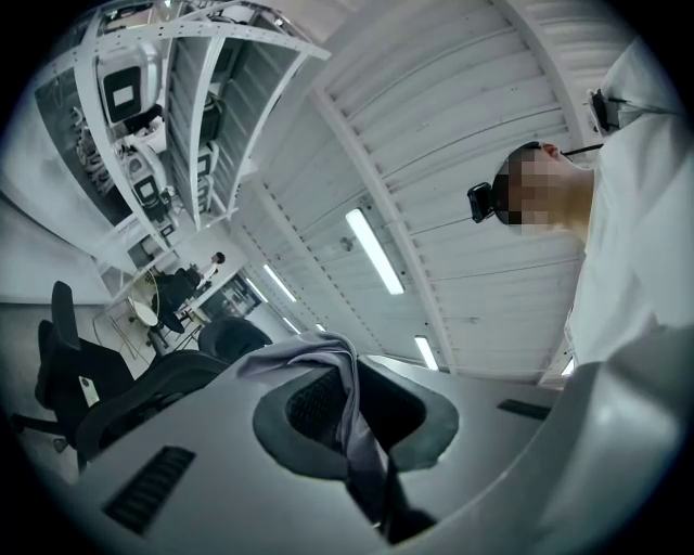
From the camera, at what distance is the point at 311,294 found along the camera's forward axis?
435.6 cm

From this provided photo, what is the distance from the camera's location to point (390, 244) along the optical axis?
7.031 feet

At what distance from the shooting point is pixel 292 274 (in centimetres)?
422.9

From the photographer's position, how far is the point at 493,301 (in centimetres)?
176.1

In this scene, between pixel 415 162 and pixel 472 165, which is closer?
pixel 472 165

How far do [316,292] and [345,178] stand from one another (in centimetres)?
290.5

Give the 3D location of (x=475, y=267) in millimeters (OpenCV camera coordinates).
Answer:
(1501, -107, 1665)

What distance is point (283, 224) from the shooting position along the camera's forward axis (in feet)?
9.594

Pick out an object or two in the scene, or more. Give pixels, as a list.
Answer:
- grey garment (324, 352)

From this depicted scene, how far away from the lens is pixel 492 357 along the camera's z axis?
7.610ft

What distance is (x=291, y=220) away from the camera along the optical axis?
116.38 inches

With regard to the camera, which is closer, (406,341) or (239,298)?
(406,341)

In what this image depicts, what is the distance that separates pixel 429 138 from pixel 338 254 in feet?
6.959

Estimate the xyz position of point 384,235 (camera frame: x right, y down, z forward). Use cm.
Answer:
(46.8, -53.7, 210.8)

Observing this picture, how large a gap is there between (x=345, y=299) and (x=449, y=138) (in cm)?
337.3

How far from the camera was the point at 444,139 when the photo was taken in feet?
3.542

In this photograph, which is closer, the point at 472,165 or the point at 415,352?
the point at 472,165

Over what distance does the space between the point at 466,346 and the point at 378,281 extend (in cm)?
210.1
